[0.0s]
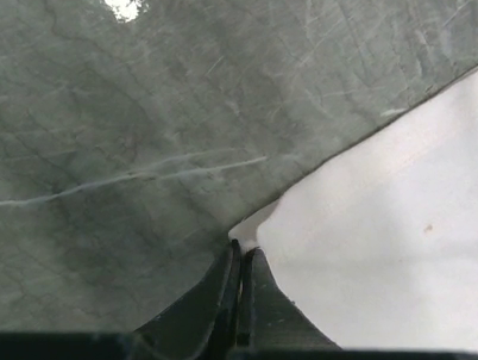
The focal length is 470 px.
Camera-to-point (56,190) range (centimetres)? 13.3 centimetres
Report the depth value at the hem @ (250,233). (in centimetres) 16.3 centimetres
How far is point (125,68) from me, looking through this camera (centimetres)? 13.1 centimetres
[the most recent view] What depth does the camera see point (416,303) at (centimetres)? 20.9 centimetres
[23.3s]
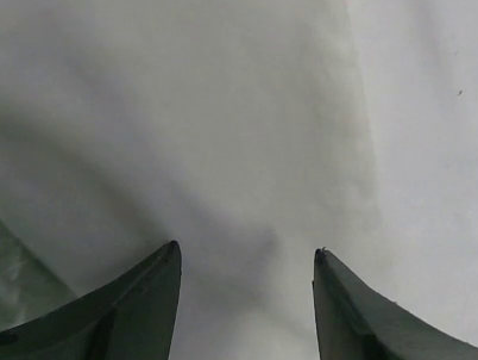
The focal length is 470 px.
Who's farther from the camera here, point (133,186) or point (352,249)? Point (352,249)
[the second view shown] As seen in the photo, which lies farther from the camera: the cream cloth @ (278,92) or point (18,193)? The cream cloth @ (278,92)
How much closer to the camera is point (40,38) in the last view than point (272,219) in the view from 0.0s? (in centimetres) 4.6 centimetres
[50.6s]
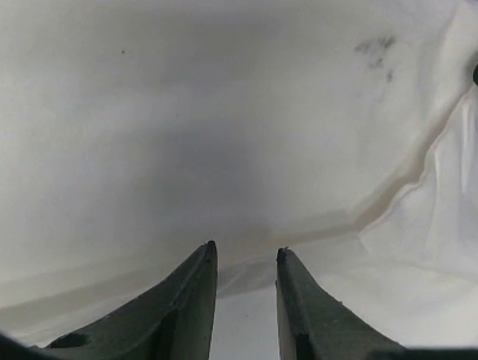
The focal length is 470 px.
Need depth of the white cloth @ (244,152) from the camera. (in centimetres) 16.8 centimetres
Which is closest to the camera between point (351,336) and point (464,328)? Point (351,336)
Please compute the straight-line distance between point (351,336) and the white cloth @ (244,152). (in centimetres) 9.9 centimetres
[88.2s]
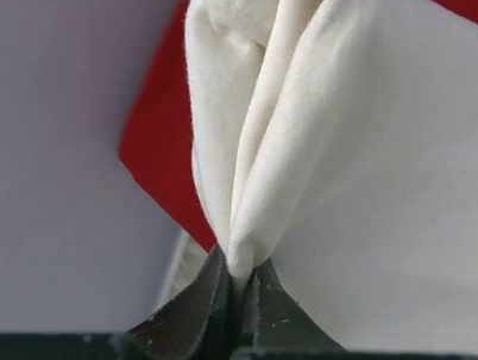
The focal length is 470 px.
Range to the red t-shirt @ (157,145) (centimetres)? 33.7 centimetres
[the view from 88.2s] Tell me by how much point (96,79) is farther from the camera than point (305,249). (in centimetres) 19.8 centimetres
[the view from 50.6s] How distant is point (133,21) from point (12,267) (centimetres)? 8.3 centimetres
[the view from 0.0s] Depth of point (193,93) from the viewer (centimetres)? 14.0 centimetres
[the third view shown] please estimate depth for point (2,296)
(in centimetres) 14.6 centimetres
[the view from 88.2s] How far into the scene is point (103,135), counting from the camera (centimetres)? 37.5 centimetres
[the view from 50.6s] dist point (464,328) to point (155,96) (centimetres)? 20.9 centimetres
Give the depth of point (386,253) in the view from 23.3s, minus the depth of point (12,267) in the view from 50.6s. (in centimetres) 7.0 centimetres
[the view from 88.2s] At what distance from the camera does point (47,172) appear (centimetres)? 35.9 centimetres
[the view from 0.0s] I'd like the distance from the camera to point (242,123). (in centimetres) 14.9 centimetres
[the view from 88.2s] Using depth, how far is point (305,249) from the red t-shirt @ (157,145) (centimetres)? 20.1 centimetres
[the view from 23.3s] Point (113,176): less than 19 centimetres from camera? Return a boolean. True
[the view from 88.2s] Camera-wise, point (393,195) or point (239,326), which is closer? Point (239,326)
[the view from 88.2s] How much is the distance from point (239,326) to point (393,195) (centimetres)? 10.0 centimetres
